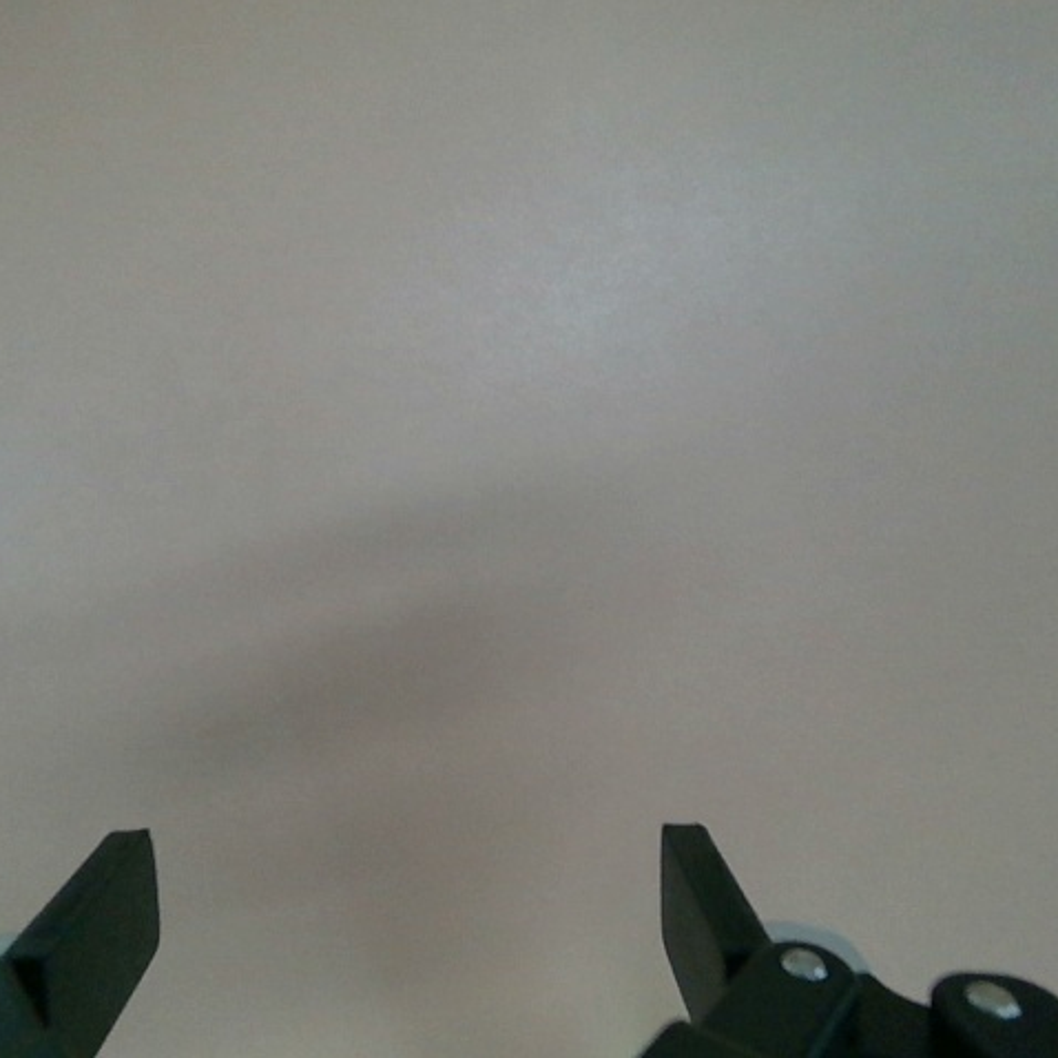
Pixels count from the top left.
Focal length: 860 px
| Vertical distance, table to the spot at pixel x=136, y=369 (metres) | 0.000 |
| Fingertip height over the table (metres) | 0.449 |
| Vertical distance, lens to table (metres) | 0.600 |
